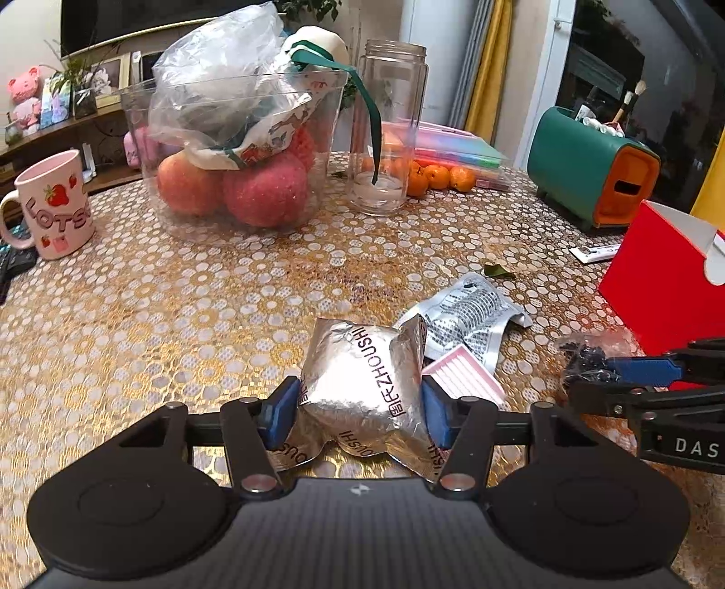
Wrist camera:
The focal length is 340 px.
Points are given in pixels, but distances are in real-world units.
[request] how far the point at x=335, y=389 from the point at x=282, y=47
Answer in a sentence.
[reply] I get 28.9 centimeters.
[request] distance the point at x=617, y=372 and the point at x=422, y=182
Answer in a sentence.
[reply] I'd say 29.7 centimeters.
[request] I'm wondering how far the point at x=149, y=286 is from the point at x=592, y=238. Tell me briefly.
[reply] About 51.5 centimeters.
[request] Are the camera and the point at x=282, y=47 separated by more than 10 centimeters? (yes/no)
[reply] yes
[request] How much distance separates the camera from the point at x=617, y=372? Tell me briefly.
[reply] 15.9 centimeters from the camera.
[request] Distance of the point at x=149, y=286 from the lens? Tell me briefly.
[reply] Somewhere near 23.7 centimeters.
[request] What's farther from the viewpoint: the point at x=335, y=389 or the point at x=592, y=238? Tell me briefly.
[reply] The point at x=592, y=238.
